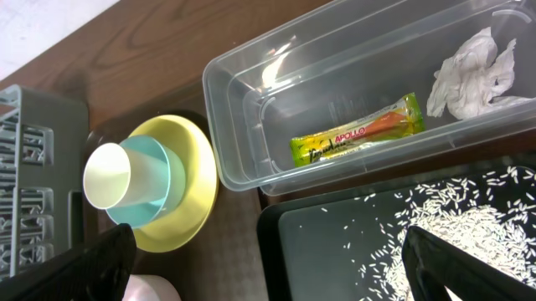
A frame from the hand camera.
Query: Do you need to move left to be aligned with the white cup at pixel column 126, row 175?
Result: Yes.
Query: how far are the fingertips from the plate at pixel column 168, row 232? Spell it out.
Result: Thirty-one centimetres.
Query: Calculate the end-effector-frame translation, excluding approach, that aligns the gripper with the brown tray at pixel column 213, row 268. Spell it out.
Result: Seven centimetres left, twenty centimetres down.
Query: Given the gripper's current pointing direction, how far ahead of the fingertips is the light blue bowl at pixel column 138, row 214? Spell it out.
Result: Twenty-one centimetres.
